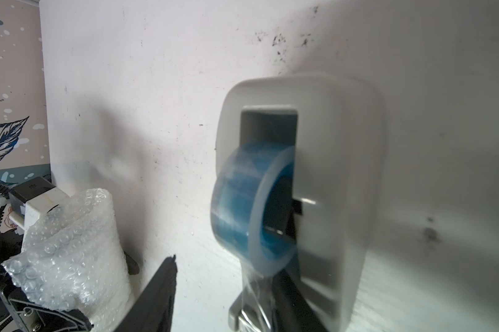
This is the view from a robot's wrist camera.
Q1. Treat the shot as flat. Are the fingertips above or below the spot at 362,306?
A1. above

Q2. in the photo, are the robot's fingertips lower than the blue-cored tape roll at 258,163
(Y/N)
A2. Y

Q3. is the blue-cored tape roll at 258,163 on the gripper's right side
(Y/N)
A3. Y

